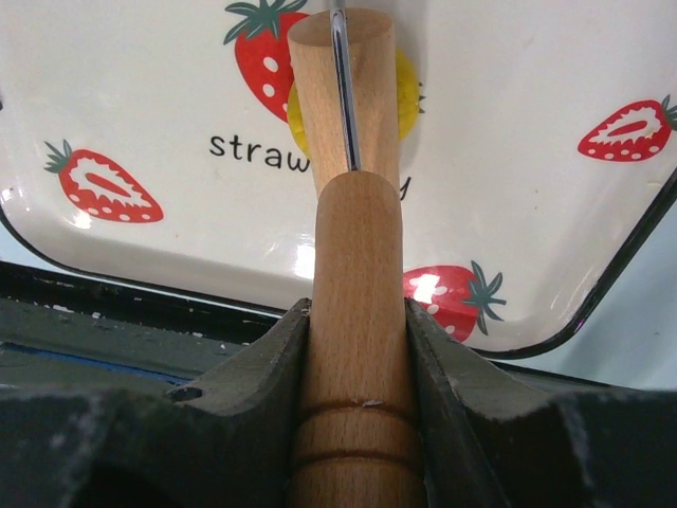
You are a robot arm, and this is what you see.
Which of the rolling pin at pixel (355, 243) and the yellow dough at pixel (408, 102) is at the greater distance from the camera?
yellow dough
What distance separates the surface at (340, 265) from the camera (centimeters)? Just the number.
12.6
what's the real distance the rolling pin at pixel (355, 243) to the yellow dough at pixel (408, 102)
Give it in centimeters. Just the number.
10.4
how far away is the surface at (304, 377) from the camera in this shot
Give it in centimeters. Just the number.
11.2
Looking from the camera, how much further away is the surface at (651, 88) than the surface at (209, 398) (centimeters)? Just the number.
12.3
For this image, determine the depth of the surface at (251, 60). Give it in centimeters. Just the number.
20.8
